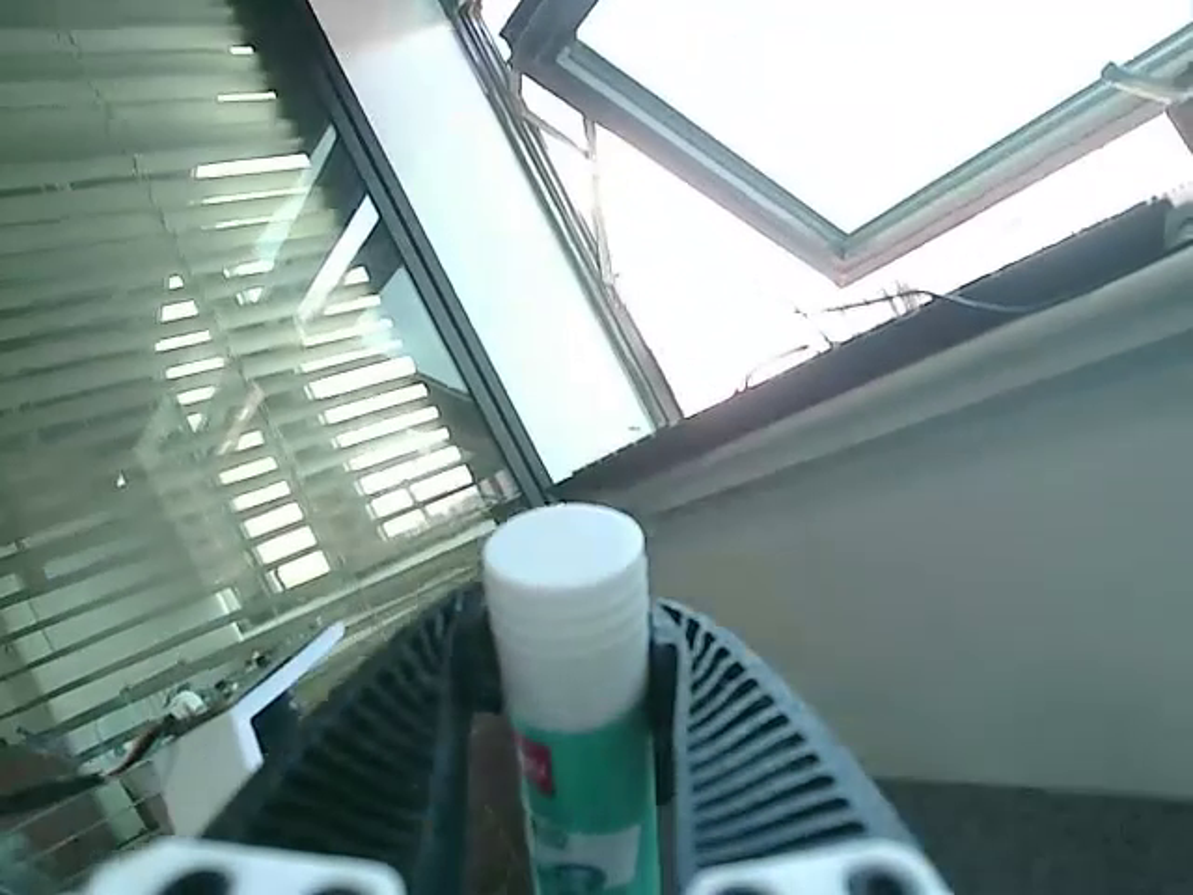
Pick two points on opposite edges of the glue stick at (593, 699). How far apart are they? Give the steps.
Physical span: about 1.9 cm
Edge pixels: (506, 703), (644, 697)
Apparent span = sqrt((644 - 506)^2 + (703 - 697)^2) = 138 px
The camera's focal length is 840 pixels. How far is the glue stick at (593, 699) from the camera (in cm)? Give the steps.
Depth = focal length * physical span / apparent span = 840 * 1.9 / 138 = 11.6 cm
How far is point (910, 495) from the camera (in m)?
0.519
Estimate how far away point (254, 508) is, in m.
0.681
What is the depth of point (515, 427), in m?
0.762
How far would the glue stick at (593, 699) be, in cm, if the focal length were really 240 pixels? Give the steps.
Depth = focal length * physical span / apparent span = 240 * 1.9 / 138 = 3.3 cm
